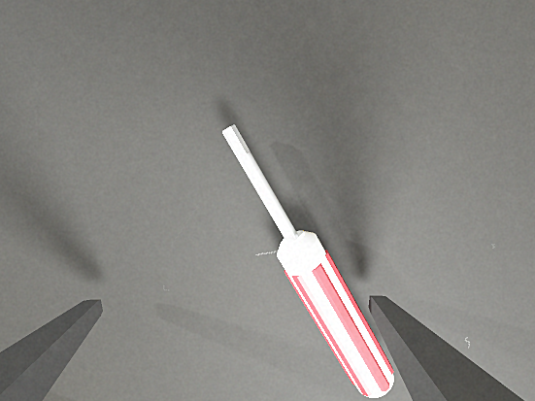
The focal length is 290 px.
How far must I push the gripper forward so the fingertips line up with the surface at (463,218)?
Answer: 0.9cm.
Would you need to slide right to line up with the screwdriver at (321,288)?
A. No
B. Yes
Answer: B.
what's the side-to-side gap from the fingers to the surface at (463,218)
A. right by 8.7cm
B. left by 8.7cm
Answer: A.
